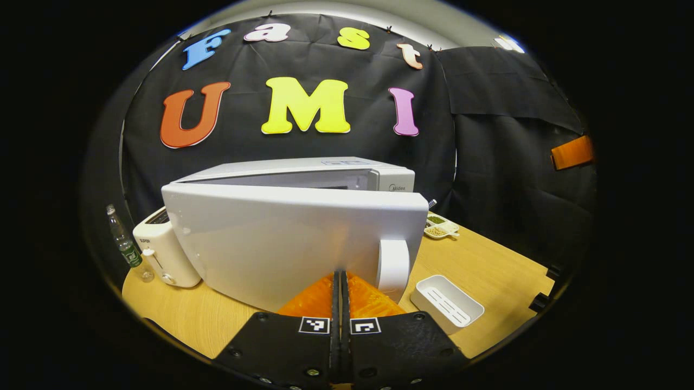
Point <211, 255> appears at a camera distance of 14.6 centimetres.
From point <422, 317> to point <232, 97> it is 76.8 centimetres.
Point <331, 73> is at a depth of 57.0 centimetres.
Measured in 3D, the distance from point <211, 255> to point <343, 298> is 16.3 centimetres.
